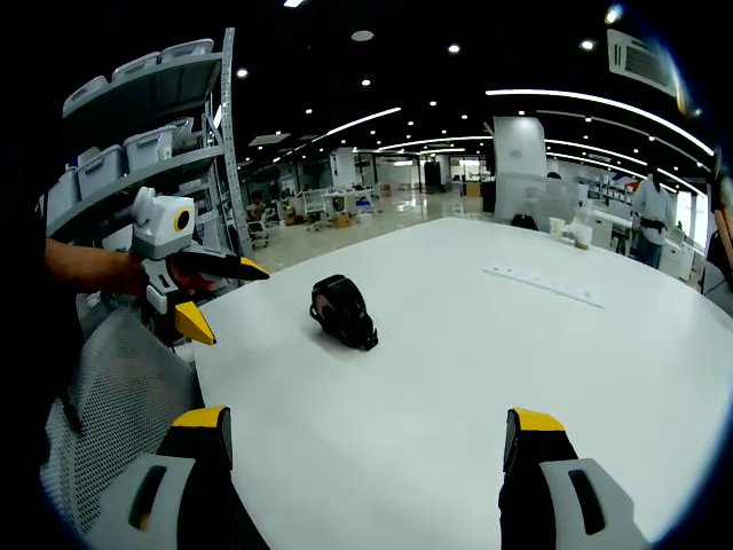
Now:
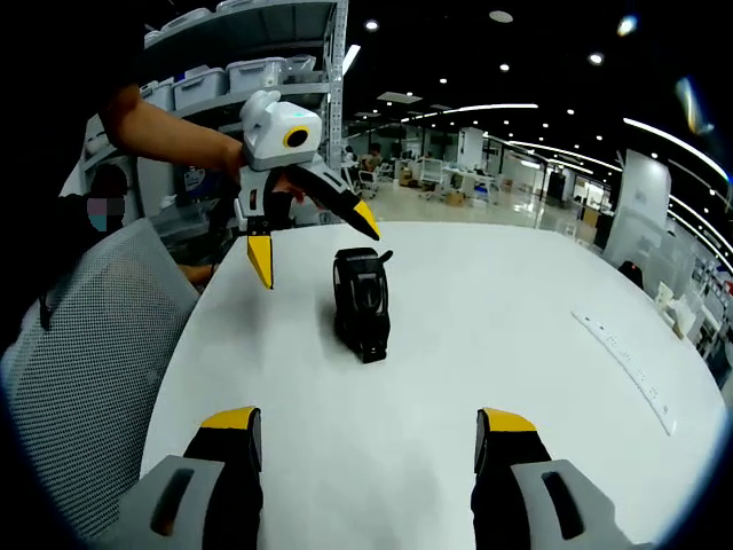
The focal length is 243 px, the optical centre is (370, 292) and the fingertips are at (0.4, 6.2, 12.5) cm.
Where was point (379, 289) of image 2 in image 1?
[358, 298]
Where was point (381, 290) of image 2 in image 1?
[359, 298]
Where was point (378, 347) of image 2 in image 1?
[371, 336]
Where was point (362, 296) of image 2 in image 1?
[352, 305]
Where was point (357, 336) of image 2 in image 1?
[356, 335]
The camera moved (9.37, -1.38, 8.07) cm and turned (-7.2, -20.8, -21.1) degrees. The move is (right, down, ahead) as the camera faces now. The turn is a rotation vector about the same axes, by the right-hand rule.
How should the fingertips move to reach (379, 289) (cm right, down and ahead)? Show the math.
Match in image 1: (358, 298)
Lens distortion: small
Without the rotation = (358, 298) rotated by (7.2, 20.8, 21.1) degrees = (451, 279)
Shift in x = 451 - 379 = 72 px
Pixels from centre = 451 - 370 = 81 px
Depth = (focal length * move right - pixels from centre * move ahead) / shift = (243 * 9.37 - 81 * 8.07) / 72 = (2276.91 - 653.67) / 72 = 1623.24 / 72 = 22.5 cm
Right of the camera = (x - centre x) * depth / focal length = (379 - 370) * 22.5 / 243 = 0.8 cm
Down from the camera = (y - centre y) * depth / focal length = (289 - 292) * 22.5 / 243 = -0.3 cm
Offset = (right, down, depth) - fingertips = (0.8, -0.3, 22.5) - (0.4, 6.2, 12.5) = (0.4, -6.5, 10.0) cm
If I closed now, would that point be between the fingertips? no
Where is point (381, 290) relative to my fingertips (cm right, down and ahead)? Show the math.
Match in image 1: (359, 298)
Lens distortion: small
Without the rotation = (359, 298) rotated by (7.2, 20.8, 21.1) degrees = (452, 280)
Shift in x = 452 - 381 = 71 px
Pixels from centre = 452 - 370 = 82 px
Depth = (focal length * move right - pixels from centre * move ahead) / shift = (243 * 9.37 - 82 * 8.07) / 71 = (2276.91 - 661.74) / 71 = 1615.17 / 71 = 22.7 cm
Right of the camera = (x - centre x) * depth / focal length = (381 - 370) * 22.7 / 243 = 1.0 cm
Down from the camera = (y - centre y) * depth / focal length = (290 - 292) * 22.7 / 243 = -0.2 cm
Offset = (right, down, depth) - fingertips = (1.0, -0.2, 22.7) - (0.4, 6.2, 12.5) = (0.6, -6.4, 10.2) cm
If I closed now, would that point be between the fingertips? no
